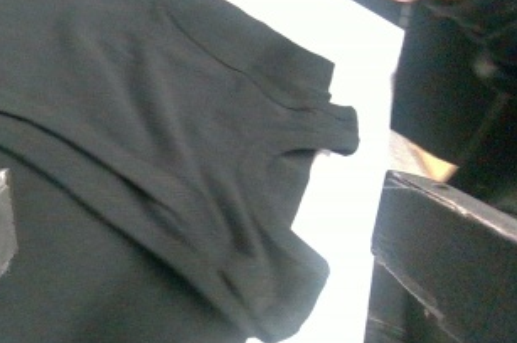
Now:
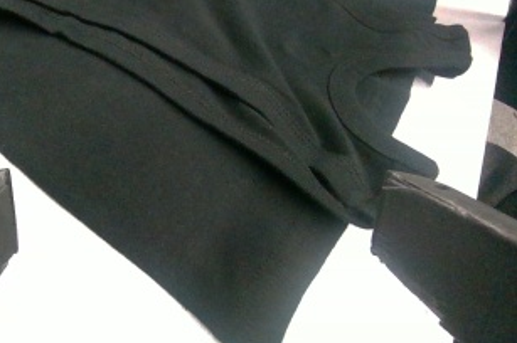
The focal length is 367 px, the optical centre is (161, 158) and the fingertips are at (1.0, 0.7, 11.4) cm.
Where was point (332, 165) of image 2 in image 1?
[240, 269]
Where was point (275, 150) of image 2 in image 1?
[185, 255]
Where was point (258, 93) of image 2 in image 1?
[170, 188]
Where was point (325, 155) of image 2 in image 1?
[234, 258]
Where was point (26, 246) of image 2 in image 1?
out of view
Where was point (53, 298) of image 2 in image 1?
out of view
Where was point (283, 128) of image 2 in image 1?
[194, 228]
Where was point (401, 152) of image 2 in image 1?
[300, 250]
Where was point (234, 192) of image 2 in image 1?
[140, 302]
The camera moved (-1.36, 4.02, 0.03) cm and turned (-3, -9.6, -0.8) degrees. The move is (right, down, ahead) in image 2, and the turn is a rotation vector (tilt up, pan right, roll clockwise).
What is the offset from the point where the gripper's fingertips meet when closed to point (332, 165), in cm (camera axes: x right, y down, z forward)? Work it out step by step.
Same point in image 1: (240, 269)
Lens distortion: small
Without the rotation = (240, 269) rotated by (3, 9.6, 0.8) degrees = (304, 255)
Parallax in y = 255 - 165 = 90 px
Pixels from centre = 255 - 158 = 97 px
Depth = (focal length * move down - pixels from centre * move ahead) / parallax = (367 * 4.02 - 97 * 0.03) / 90 = (1475.34 - 2.91) / 90 = 1472.43 / 90 = 16.4 cm
Right of the camera = (x - centre x) * depth / focal length = (332 - 161) * 16.4 / 367 = 7.6 cm
Down from the camera = (y - centre y) * depth / focal length = (165 - 158) * 16.4 / 367 = 0.3 cm
From the fingertips = (right, down, depth) - fingertips = (7.6, 0.3, 16.4) - (1.0, 0.7, 11.4) = (6.6, -0.4, 5.0) cm
Would the fingertips close on that exact spot? no
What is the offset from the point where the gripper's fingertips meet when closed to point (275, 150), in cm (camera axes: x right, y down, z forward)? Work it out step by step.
Same point in image 1: (185, 255)
Lens distortion: small
Without the rotation = (185, 255) rotated by (3, 9.6, 0.8) degrees = (246, 238)
Parallax in y = 238 - 150 = 88 px
Pixels from centre = 238 - 158 = 80 px
Depth = (focal length * move down - pixels from centre * move ahead) / parallax = (367 * 4.02 - 80 * 0.03) / 88 = (1475.34 - 2.4) / 88 = 1472.94 / 88 = 16.7 cm
Right of the camera = (x - centre x) * depth / focal length = (275 - 161) * 16.7 / 367 = 5.2 cm
Down from the camera = (y - centre y) * depth / focal length = (150 - 158) * 16.7 / 367 = -0.4 cm
From the fingertips = (right, down, depth) - fingertips = (5.2, -0.4, 16.7) - (1.0, 0.7, 11.4) = (4.2, -1.1, 5.3) cm
Would the fingertips close on that exact spot? no
